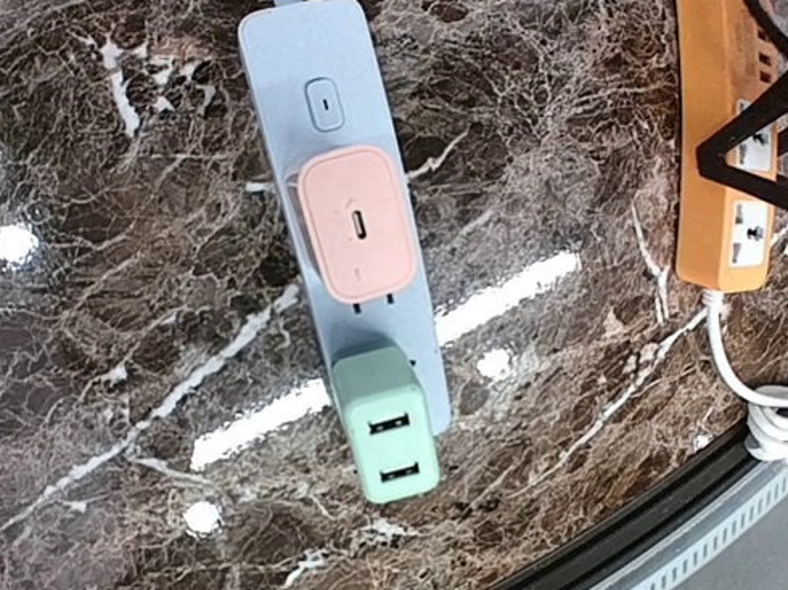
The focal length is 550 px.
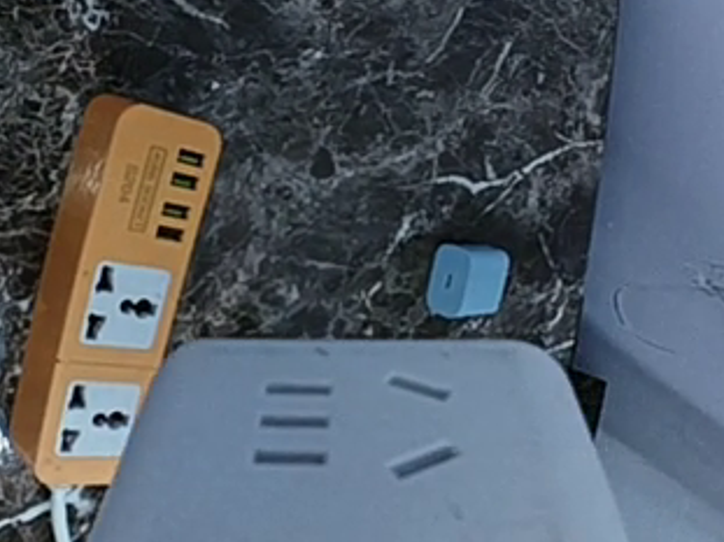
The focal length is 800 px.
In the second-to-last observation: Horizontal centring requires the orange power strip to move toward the left.
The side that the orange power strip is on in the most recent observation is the left.
